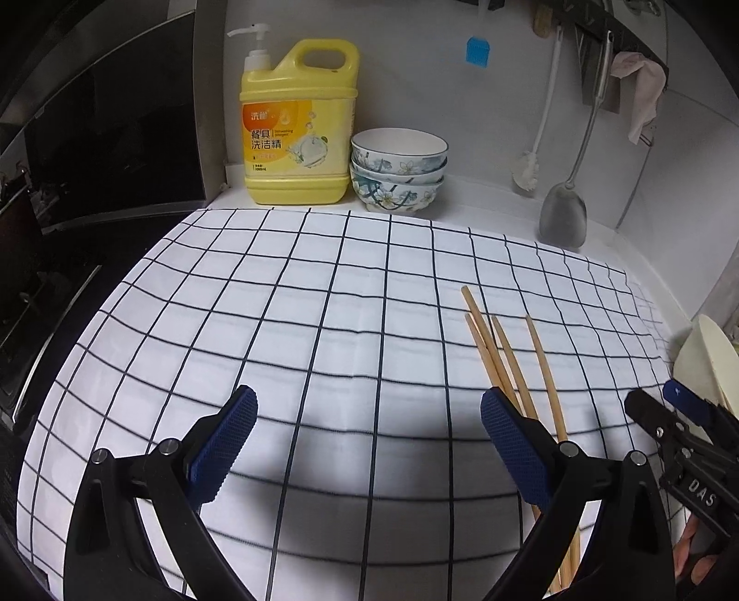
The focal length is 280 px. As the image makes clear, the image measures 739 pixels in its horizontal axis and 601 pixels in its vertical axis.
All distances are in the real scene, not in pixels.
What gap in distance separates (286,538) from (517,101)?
1.726ft

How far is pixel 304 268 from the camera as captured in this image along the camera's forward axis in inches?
10.09

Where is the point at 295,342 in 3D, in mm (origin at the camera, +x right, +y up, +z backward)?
(-54, -24, -199)

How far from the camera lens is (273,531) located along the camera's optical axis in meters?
0.108

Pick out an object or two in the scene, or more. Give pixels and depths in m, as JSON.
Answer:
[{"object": "yellow dish-soap jug", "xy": [298, 125], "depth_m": 0.267}]

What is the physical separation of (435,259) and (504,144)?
24.8 cm

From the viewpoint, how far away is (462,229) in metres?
0.313

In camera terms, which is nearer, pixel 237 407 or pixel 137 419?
pixel 237 407

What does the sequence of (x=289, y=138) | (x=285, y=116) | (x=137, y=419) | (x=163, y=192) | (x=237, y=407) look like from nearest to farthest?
(x=237, y=407)
(x=137, y=419)
(x=285, y=116)
(x=289, y=138)
(x=163, y=192)

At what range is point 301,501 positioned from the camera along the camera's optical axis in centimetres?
12.3

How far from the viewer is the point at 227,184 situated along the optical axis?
0.386 metres

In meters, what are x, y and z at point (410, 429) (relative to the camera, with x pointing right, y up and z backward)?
(0.025, -0.074, -0.162)

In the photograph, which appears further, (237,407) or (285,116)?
(285,116)

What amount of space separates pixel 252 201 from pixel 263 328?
0.770 ft

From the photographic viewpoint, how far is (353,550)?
0.349 ft

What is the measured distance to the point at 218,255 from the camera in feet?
0.845

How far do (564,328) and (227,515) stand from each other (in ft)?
1.045

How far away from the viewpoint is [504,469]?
0.144m
